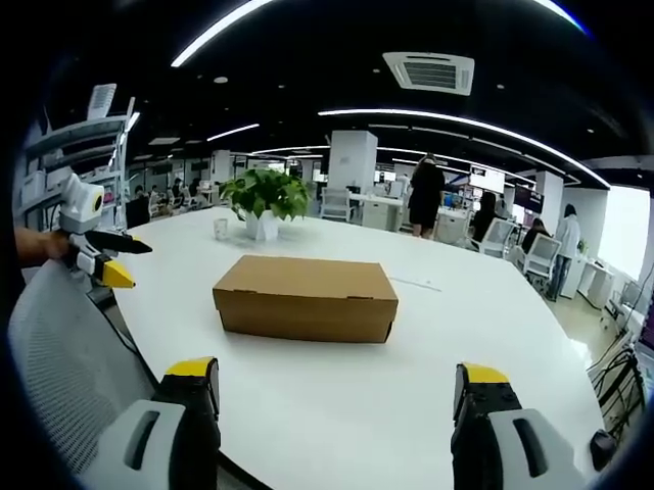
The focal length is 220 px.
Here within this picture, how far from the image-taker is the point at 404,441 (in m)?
0.180

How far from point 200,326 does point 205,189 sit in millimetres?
5878

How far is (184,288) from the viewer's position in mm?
452

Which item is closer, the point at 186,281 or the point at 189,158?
the point at 186,281

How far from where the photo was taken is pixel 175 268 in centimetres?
54.5

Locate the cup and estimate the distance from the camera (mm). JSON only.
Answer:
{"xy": [221, 227], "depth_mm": 829}

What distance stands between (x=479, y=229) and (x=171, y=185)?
724.6 centimetres

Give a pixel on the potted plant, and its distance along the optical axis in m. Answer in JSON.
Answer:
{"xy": [268, 199], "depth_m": 0.773}

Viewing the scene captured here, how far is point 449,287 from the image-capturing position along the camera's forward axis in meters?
0.577

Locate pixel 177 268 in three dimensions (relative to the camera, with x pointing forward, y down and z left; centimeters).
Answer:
(54.7, 1.8, 50.0)

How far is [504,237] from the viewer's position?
204.8 cm

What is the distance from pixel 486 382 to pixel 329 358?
274 millimetres

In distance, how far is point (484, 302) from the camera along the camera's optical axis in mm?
497

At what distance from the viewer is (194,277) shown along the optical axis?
51.1cm

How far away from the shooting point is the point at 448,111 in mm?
2981

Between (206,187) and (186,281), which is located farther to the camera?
(206,187)

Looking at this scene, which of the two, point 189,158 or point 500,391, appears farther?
point 189,158

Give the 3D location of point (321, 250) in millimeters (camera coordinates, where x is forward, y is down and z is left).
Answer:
(792, -46, 54)

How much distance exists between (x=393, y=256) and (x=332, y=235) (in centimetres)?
33.9
